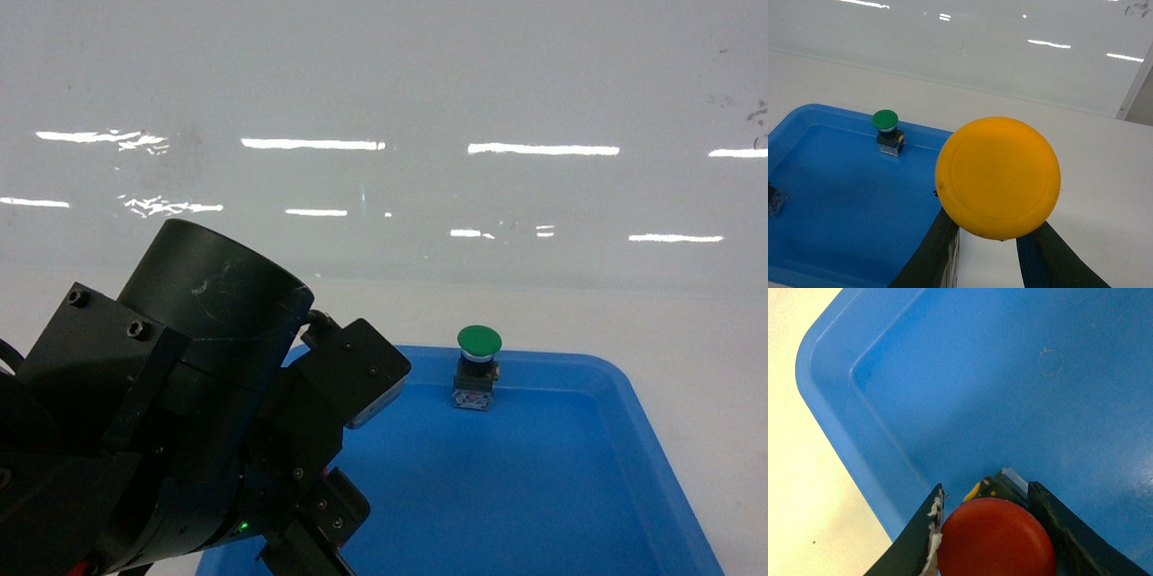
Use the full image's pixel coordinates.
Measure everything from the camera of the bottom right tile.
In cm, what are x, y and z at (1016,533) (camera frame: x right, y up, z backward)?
(1.5, -2.9, -7.2)

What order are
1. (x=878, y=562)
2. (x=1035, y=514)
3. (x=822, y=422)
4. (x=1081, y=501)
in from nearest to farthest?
(x=878, y=562)
(x=1035, y=514)
(x=1081, y=501)
(x=822, y=422)

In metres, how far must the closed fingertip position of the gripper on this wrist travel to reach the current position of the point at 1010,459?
0.052

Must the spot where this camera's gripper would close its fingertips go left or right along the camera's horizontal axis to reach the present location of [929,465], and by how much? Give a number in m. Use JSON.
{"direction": "left", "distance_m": 0.033}

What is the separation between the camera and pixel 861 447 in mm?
152

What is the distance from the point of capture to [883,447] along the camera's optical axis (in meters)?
0.164

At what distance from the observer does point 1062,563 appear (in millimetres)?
74

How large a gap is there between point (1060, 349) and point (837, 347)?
154mm

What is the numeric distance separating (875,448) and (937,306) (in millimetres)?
111

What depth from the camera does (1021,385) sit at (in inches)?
5.93

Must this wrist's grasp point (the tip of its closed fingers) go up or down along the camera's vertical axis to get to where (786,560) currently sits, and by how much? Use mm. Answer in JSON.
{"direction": "down", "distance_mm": 75}

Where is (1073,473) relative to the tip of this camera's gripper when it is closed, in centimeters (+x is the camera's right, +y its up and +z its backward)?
(5.2, 0.2, -3.6)

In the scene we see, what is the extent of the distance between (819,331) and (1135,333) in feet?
0.654

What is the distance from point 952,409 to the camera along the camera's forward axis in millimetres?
163

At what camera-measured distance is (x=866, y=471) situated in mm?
143

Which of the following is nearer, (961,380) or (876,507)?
(876,507)

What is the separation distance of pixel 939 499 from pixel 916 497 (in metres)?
0.073

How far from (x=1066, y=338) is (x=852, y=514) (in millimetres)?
189

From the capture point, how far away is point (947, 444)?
6.34 inches

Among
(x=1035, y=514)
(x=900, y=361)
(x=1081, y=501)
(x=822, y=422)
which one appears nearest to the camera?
(x=1035, y=514)

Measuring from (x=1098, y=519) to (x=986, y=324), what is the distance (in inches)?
5.39

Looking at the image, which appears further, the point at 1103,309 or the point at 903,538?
the point at 1103,309

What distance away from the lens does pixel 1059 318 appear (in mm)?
149

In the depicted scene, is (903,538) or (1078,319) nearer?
(903,538)

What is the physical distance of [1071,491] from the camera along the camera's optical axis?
13.5 cm

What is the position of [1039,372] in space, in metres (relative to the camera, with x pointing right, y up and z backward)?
(0.045, 0.040, -0.148)

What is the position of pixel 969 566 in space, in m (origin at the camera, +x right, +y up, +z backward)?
(0.001, -0.039, -0.074)
